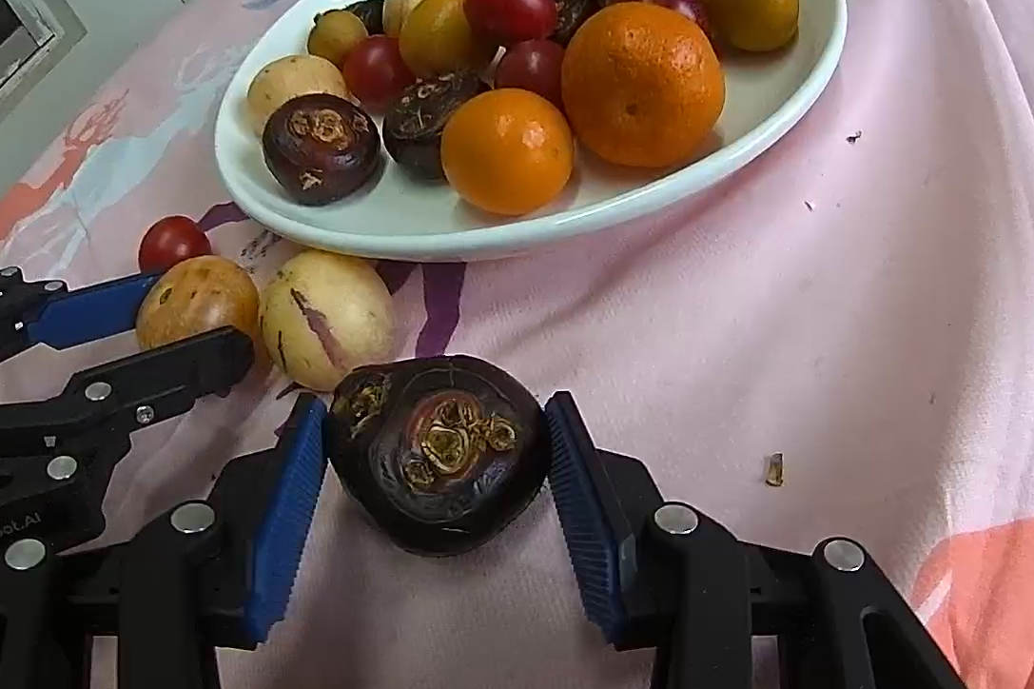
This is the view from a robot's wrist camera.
Turning the picture a quarter turn clockwise, is the orange near 642,81 then above or below the dark purple fruit near 320,141?
=> Below
Reading this image like a line of Arabic text, which would you reach first, the orange near 642,81 or the dark purple fruit near 320,141?
=> The orange
